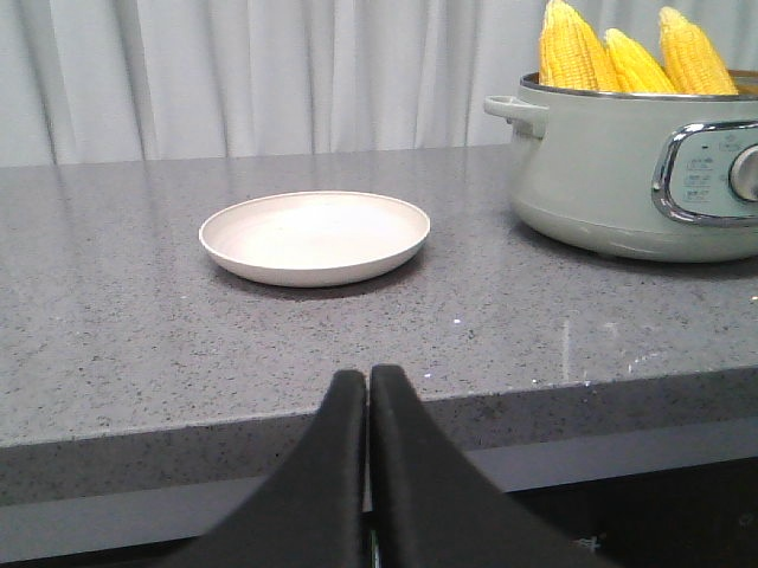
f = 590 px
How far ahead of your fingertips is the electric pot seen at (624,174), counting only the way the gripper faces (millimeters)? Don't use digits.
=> three hundred twenty-eight millimetres
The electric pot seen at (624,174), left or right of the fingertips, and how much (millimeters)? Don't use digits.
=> right by one hundred ninety-seven millimetres
